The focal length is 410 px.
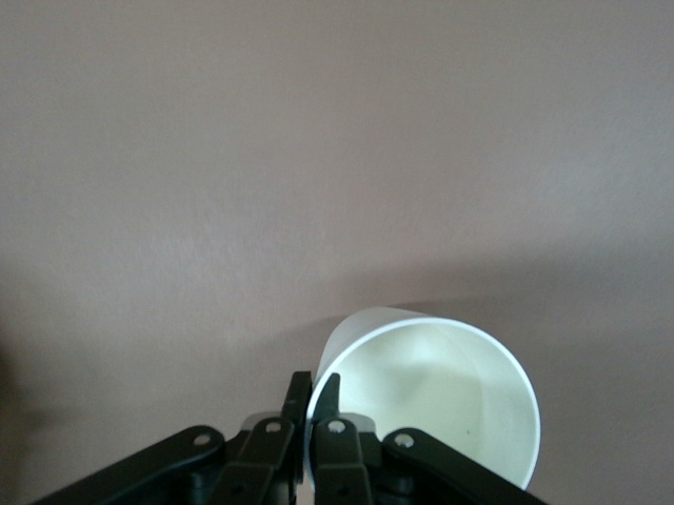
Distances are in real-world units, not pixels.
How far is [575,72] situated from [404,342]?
7.27 inches

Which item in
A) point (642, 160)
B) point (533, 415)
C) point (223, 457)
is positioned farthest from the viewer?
point (642, 160)

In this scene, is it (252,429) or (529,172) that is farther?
(529,172)

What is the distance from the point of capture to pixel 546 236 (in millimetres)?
233

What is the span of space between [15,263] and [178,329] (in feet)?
0.365

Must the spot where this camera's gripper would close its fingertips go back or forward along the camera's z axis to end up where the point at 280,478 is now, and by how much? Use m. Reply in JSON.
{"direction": "back", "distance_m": 0.062}

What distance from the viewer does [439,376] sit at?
7.95 inches

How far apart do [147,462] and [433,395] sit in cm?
13.8

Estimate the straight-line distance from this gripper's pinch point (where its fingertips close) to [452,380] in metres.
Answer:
0.071

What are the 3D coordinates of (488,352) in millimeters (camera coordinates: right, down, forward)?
(58, 38, 161)

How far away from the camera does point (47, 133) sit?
0.821 ft

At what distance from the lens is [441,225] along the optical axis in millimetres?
236

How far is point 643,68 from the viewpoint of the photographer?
23.2 centimetres

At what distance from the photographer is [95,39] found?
0.250m

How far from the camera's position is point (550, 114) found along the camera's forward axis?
0.769 feet

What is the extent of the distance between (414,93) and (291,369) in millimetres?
178

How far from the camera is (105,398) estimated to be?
0.799 ft

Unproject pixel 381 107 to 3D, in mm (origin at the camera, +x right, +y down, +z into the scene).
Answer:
(24, -88, 240)

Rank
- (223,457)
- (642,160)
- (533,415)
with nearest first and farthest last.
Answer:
(223,457) < (533,415) < (642,160)

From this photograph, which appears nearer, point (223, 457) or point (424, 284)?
point (223, 457)

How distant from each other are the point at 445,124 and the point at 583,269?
0.376 feet

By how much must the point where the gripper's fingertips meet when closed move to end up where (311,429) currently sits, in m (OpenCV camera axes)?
(0.001, -0.008, -0.036)

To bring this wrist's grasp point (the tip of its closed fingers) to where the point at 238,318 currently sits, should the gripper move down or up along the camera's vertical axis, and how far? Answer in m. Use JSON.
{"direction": "up", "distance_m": 0.026}

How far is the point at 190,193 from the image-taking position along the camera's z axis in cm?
24.4

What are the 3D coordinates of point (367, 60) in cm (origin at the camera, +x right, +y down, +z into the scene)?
(1.6, -11.7, 24.1)

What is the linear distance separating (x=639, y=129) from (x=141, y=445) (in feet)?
1.130

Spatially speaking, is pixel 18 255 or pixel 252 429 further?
pixel 18 255
